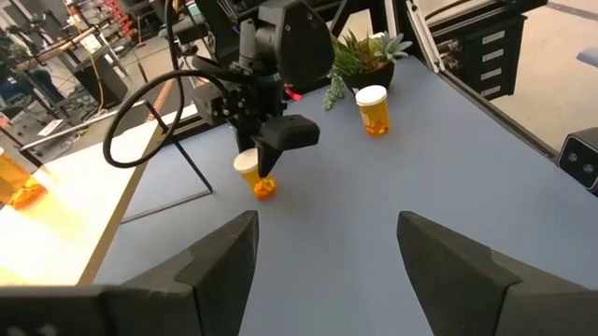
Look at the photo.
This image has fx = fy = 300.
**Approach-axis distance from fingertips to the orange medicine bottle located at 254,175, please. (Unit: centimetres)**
In the pointing direction, the distance still to close between the jaws and the orange medicine bottle located at 254,175 is 30.3 cm.

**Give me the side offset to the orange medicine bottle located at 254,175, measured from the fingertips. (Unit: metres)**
The TCP must translate sideways to align with the orange medicine bottle located at 254,175, by 0.078 m left.

